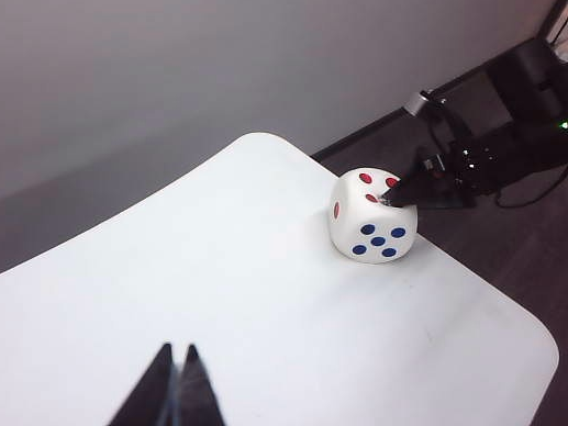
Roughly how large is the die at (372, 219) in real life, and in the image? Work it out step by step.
Actual size ≈ 11.1 cm
Edge pixels: (372, 168), (372, 262)
Apparent size = 262 - 168 = 94 px
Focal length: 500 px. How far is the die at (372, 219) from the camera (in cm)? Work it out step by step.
Depth = focal length × actual size / apparent size = 500 × 11.1 / 94 = 59.0 cm
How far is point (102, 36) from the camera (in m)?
0.837
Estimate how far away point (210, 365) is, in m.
0.463
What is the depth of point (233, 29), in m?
1.066
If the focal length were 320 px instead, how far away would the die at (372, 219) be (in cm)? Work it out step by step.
Depth = focal length × actual size / apparent size = 320 × 11.1 / 94 = 37.8 cm
